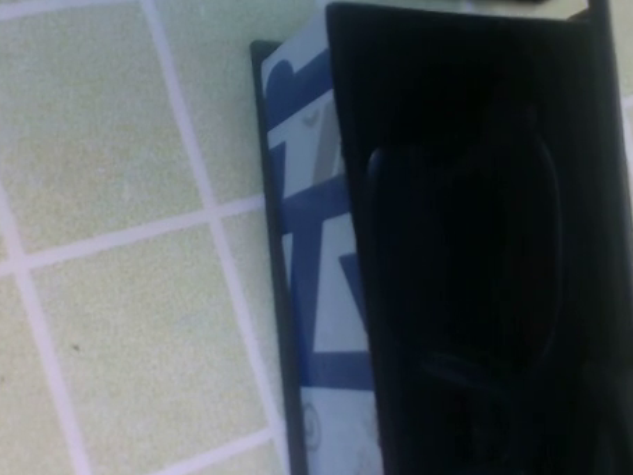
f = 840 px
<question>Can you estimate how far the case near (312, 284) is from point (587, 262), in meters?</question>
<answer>0.051 meters</answer>
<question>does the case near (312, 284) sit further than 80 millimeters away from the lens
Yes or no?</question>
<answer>yes</answer>
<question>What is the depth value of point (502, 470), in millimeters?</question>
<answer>139 millimeters</answer>
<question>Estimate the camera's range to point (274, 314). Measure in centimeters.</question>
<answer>18.0 centimeters</answer>
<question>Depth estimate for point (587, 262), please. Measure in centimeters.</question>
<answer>15.6 centimeters</answer>
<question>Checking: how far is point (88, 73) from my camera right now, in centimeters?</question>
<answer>17.2 centimeters</answer>
